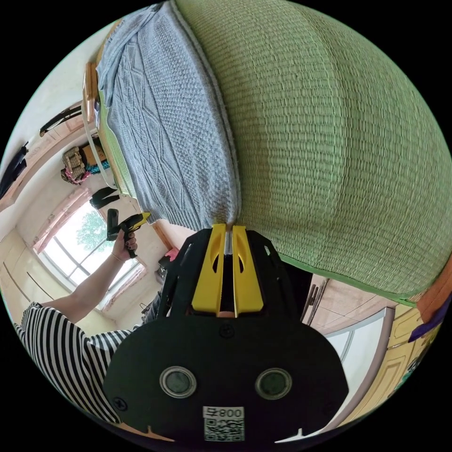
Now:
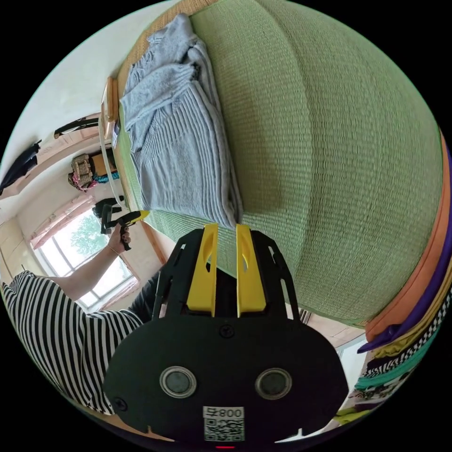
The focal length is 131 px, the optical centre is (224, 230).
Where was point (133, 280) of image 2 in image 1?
[139, 267]
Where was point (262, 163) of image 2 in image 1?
moved
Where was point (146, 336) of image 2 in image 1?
on the gripper
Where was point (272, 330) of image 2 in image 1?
on the gripper
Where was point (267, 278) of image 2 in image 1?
on the gripper
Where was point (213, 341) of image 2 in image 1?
on the gripper
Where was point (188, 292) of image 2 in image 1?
on the gripper
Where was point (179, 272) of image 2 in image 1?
on the gripper
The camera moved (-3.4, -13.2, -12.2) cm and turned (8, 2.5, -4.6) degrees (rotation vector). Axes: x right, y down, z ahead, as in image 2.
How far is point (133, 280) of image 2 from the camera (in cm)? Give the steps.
Match in image 1: (139, 267)
Lens distortion: too large to triangulate
Depth by eye ≈ 295.0 cm
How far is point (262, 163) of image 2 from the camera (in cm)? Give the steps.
Match in image 1: it moved, so can't triangulate
Depth by eye ≈ 14.0 cm
